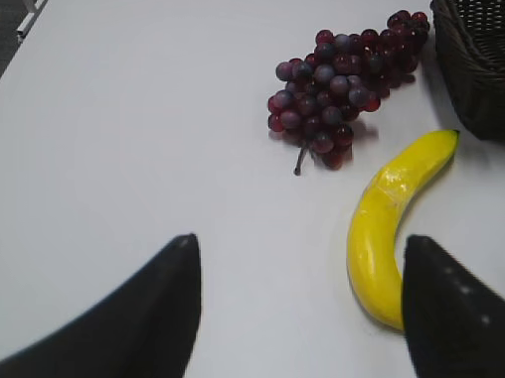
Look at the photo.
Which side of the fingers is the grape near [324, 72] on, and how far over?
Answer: Right by 2.4 cm.
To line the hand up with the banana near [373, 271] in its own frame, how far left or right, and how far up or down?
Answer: Right by 5.3 cm / down by 13.2 cm.
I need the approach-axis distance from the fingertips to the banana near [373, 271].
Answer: 18.7 cm.
